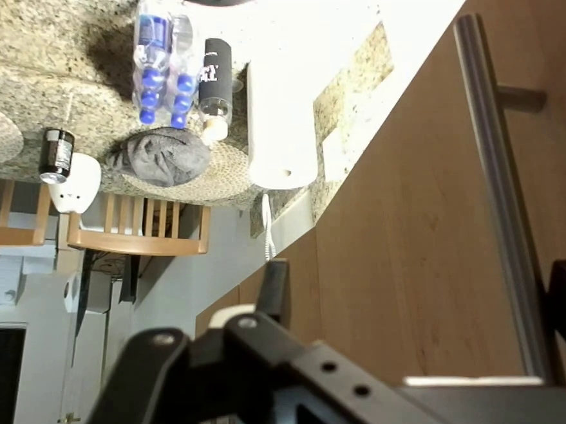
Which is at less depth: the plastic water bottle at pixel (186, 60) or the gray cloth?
The plastic water bottle.
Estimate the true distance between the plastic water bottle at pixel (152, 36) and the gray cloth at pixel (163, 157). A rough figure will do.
33 centimeters.
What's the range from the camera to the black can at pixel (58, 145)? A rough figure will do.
111 centimeters.
